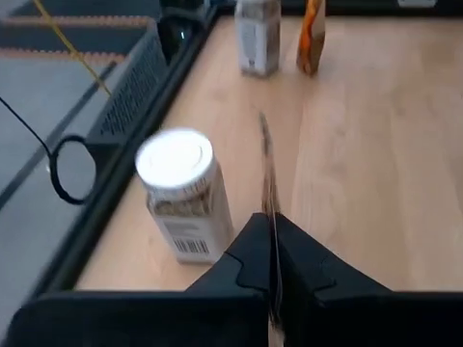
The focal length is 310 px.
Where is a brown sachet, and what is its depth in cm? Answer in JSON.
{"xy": [313, 25], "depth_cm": 35.2}
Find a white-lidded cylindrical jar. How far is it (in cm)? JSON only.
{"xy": [177, 168], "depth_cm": 17.5}
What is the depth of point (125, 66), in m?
2.082
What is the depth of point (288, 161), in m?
0.310
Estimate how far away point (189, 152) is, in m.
0.181
